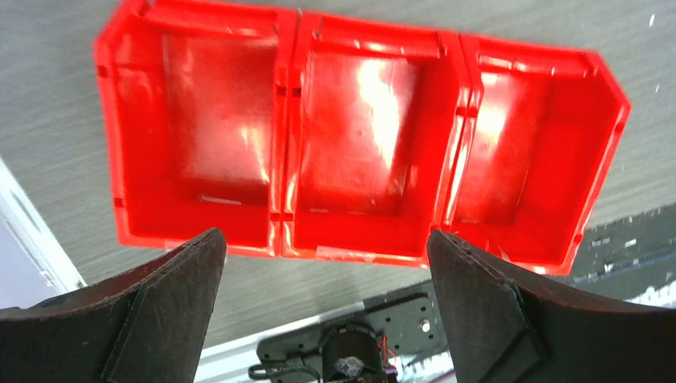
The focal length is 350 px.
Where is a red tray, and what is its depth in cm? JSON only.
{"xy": [296, 120], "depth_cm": 23.2}
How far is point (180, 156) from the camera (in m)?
0.309
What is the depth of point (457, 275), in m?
0.114
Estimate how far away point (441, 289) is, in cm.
13.2
